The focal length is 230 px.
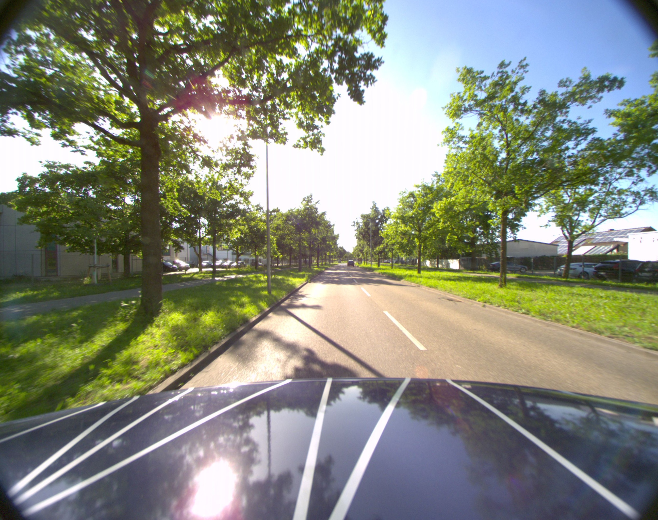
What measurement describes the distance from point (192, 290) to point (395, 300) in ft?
33.2

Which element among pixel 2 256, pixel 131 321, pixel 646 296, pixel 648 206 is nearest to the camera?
pixel 131 321

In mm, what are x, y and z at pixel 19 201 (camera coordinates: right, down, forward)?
(-21229, -4157, 15763)

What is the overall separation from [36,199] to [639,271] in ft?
129

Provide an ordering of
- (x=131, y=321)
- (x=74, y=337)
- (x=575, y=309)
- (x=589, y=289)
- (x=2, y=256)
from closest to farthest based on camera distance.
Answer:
(x=74, y=337) → (x=131, y=321) → (x=575, y=309) → (x=589, y=289) → (x=2, y=256)

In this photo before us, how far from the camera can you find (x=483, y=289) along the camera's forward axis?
11277 millimetres

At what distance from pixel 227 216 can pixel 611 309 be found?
23296 millimetres

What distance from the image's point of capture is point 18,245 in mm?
21632

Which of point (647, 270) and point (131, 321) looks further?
point (647, 270)

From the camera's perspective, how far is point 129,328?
5137 mm

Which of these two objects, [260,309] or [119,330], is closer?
[119,330]

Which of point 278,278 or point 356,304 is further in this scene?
point 278,278

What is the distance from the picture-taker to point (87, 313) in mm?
6499

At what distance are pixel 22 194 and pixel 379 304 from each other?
79.6 feet

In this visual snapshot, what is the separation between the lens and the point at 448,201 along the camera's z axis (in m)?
11.2

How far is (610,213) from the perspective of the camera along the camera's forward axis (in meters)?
14.6

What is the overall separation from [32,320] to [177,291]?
5219mm

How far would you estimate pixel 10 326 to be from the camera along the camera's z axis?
5233 millimetres

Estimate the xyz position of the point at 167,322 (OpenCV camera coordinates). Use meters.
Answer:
(-3.85, 1.42, 5.46)

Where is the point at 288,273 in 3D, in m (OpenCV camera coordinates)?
(-4.69, 1.26, 25.71)

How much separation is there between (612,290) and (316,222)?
22.9 metres

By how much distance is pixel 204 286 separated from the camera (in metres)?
13.3

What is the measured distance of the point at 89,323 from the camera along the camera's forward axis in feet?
18.3
